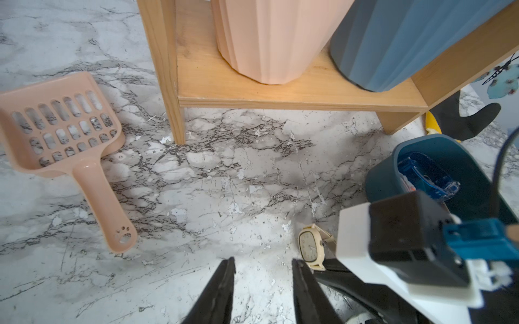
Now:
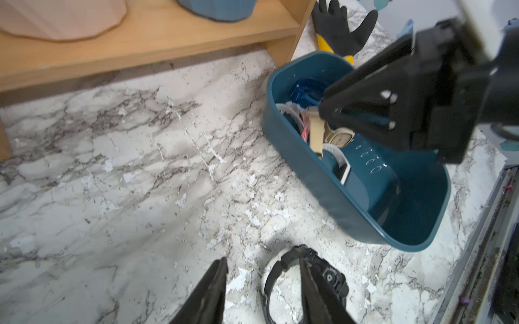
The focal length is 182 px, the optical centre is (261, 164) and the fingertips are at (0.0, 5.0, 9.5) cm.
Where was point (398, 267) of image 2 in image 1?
out of view
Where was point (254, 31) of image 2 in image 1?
[389, 104]
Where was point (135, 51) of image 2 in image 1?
[304, 101]
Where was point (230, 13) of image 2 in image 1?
[378, 87]
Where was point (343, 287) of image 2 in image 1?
out of view
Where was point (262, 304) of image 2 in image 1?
out of view
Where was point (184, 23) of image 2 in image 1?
[338, 84]
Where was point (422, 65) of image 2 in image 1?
out of view
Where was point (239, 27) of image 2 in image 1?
[375, 96]
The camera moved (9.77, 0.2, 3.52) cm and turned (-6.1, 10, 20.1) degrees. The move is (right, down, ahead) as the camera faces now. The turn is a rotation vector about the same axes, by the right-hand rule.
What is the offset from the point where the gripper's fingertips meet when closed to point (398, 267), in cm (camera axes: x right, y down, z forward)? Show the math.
In image 1: out of view, so can't triangulate
Estimated depth ≈ 23.6 cm
Right of the camera ≈ 17.8 cm
Down from the camera ≈ 12.6 cm
From the fingertips = (right, down, depth) - fingertips = (17.8, 12.6, 23.6) - (0.0, 5.0, 9.5) = (17.8, 7.6, 14.1) cm
Would the fingertips close on that exact spot? no
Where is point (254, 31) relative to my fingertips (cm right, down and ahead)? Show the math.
In image 1: (389, 104)
Lens distortion: small
With the camera's turn undone = (389, 104) rotated by (6.1, -10, -20.1) degrees = (323, 54)
Disparity in x = 323 - 254 = 69 px
Pixels from centre = 323 - 261 = 62 px
Depth = (focal length * move right - pixels from centre * move ahead) / disparity = (182 * 9.77 - 62 * 3.52) / 69 = (1778.14 - 218.24) / 69 = 1559.9 / 69 = 22.6 cm
Right of the camera ≈ -0.9 cm
Down from the camera ≈ -15.5 cm
From the fingertips = (right, down, depth) - fingertips = (-0.9, -15.5, 22.6) - (0.0, 5.0, 9.5) = (-0.9, -20.5, 13.1) cm
Would the fingertips close on that exact spot? no
